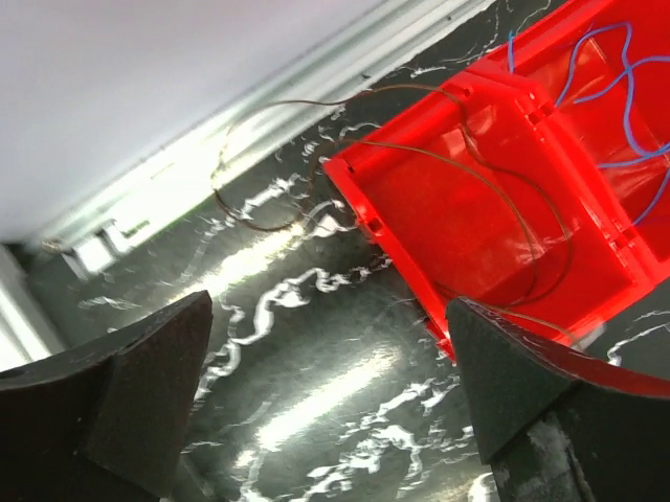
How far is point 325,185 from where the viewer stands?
0.316 m

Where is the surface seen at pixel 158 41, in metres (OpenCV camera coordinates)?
(-0.106, -0.128, 0.241)

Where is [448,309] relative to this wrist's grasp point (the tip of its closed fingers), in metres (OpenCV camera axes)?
(0.044, 0.001, 0.003)

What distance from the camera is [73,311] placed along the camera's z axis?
317 millimetres

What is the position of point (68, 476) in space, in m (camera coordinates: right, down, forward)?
(-0.047, 0.039, 0.071)

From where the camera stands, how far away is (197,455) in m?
0.317

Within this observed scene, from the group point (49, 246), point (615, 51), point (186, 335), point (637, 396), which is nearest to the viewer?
point (637, 396)

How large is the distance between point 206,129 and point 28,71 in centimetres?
15.0

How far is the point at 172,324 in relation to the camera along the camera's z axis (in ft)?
0.370

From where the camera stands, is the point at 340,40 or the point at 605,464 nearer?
the point at 605,464

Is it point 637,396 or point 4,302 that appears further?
point 4,302

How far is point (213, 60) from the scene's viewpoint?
291 mm

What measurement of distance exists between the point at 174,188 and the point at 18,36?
155 millimetres

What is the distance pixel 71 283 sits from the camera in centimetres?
31.8

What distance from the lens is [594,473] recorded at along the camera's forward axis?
6.6cm

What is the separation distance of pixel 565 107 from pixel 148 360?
0.335m

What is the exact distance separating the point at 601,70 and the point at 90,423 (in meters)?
0.382

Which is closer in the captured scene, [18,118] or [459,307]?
[459,307]

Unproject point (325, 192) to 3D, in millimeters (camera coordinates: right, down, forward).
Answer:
(-9, -48, 316)

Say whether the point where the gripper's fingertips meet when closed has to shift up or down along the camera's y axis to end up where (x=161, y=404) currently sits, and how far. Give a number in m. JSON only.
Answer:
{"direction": "down", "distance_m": 0.020}

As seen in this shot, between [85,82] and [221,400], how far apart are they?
0.236 m

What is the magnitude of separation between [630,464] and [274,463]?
304 millimetres

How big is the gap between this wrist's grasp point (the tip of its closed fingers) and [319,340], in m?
0.174

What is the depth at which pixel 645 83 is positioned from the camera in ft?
0.944

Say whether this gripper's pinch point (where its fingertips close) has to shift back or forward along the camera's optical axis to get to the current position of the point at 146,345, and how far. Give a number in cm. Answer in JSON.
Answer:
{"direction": "back", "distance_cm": 5.2}

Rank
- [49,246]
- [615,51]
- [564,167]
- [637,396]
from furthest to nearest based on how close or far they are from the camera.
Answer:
[49,246] → [615,51] → [564,167] → [637,396]

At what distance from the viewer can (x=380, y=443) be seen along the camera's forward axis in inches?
12.49
